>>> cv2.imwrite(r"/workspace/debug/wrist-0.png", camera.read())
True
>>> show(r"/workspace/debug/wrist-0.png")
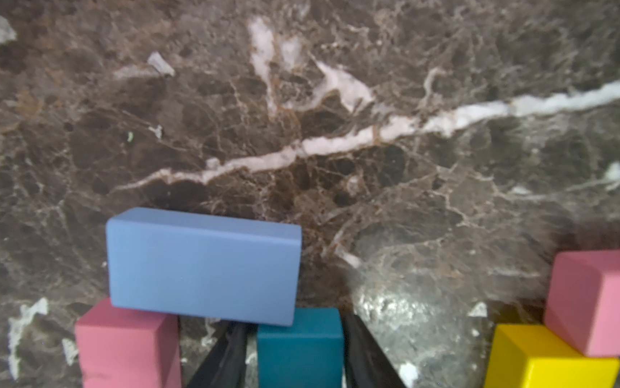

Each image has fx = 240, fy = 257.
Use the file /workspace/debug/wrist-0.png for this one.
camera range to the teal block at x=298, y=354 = 82 millimeters
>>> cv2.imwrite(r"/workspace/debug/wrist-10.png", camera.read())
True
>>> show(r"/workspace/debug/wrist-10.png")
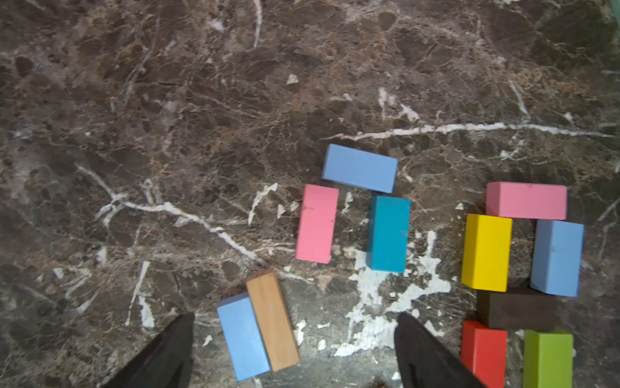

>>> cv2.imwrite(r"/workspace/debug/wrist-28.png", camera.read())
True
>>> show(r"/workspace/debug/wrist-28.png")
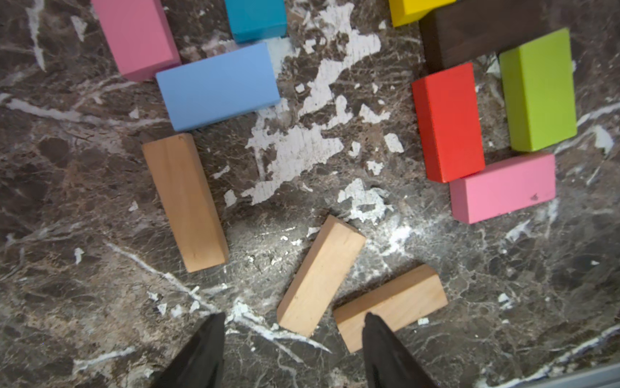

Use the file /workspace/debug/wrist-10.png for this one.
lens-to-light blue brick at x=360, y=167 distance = 211 millimeters
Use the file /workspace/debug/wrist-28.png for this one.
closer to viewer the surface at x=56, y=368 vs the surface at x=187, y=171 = The surface at x=187, y=171
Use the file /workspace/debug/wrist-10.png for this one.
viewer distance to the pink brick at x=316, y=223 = 206 millimeters
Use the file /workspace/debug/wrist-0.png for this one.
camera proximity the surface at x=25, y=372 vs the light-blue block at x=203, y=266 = The light-blue block at x=203, y=266
